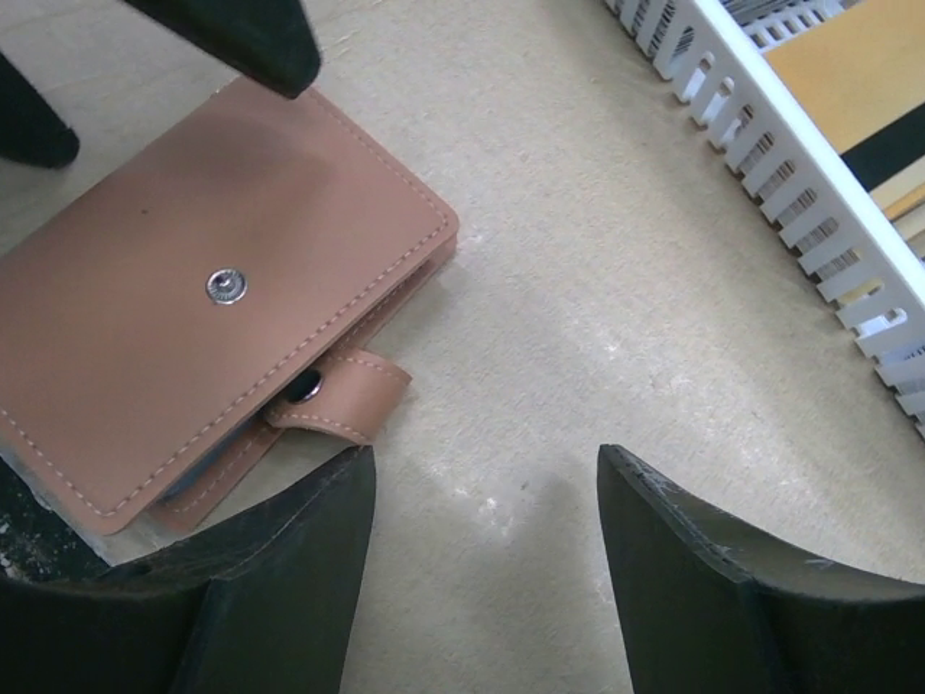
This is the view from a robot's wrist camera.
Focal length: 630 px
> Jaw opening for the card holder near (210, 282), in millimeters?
103 mm
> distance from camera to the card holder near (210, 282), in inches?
5.5 in
